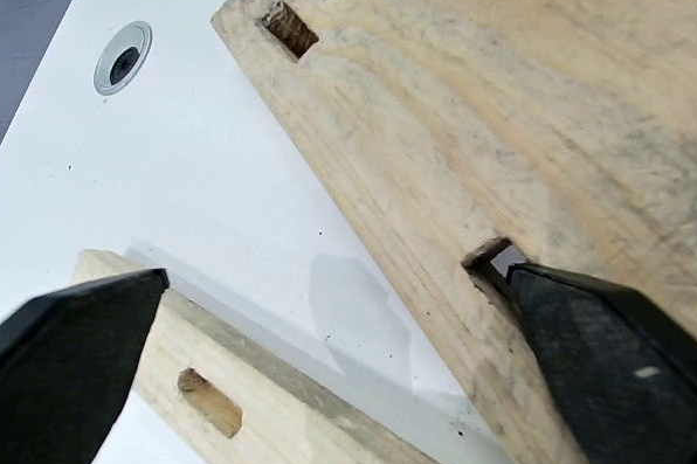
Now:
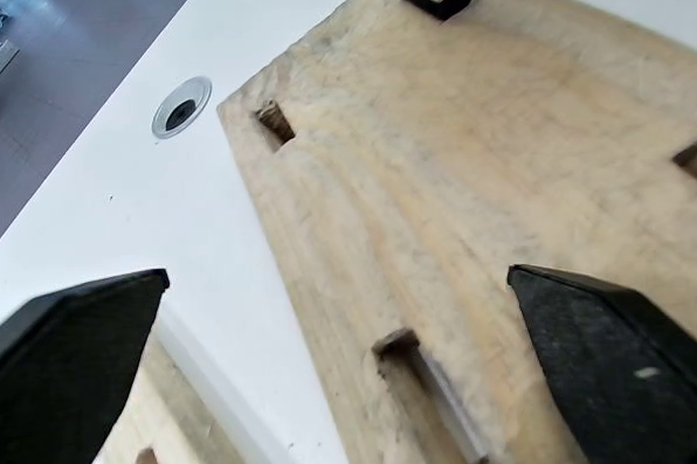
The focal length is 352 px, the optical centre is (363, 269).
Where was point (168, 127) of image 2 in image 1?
[114, 81]
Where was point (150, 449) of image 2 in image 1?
[189, 369]
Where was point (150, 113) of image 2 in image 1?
[89, 69]
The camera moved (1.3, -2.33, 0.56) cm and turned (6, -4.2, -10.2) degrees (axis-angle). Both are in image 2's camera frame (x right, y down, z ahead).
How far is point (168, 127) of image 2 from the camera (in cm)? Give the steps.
Same point in image 1: (114, 81)
Lens distortion: small
Corrected for the turn = (114, 81) rotated by (-6, 4.2, 10.2) degrees = (192, 98)
Disparity in y = 98 − 127 = -29 px
Pixels from centre = 98 − 269 = -171 px
Depth = (focal length × move down − pixels from centre × move ahead) / disparity = (352 × (-2.33) − (-171) × 0.56) / (-29) = (-820.16 − (-95.76)) / (-29) = -724.4 / (-29) = 25.0 cm
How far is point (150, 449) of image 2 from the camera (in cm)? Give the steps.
Same point in image 1: (189, 369)
Lens distortion: small
Corrected for the turn = (189, 369) rotated by (-6, 4.2, 10.2) degrees = (197, 375)
Disparity in y = 375 − 449 = -74 px
Pixels from centre = 375 − 269 = 106 px
Depth = (focal length × move down − pixels from centre × move ahead) / disparity = (352 × (-2.33) − 106 × 0.56) / (-74) = (-820.16 − 59.36) / (-74) = -879.52 / (-74) = 11.9 cm
